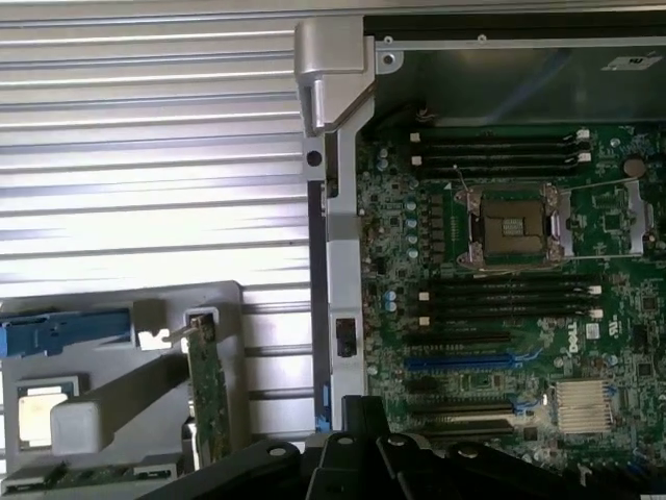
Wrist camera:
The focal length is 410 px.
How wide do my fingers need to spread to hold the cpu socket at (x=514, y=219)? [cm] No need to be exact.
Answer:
Just about 8 cm.
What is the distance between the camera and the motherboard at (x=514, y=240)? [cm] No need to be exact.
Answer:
I'd say 36 cm.
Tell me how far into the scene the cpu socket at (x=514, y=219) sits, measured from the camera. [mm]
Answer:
Approximately 359 mm.
